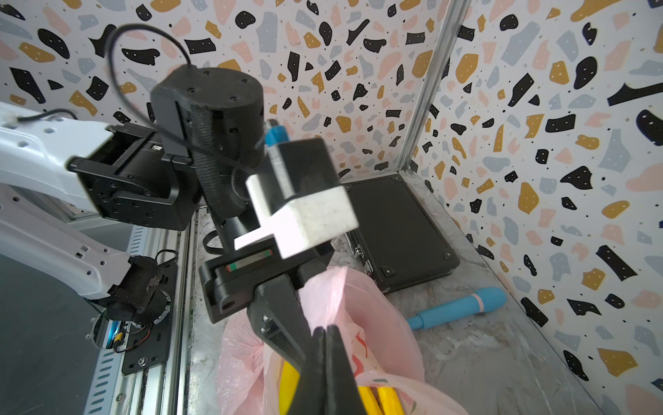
Which lies at the greater depth: point (252, 56) or point (218, 169)? Point (252, 56)
Could you check if point (98, 141) is closer to the camera than 14 cm? Return a boolean. False
Please tell me the depth of point (384, 238) as seen from the camera. About 55.3 cm
What is the direct line distance between point (159, 61) and point (596, 354)? About 98.9 cm
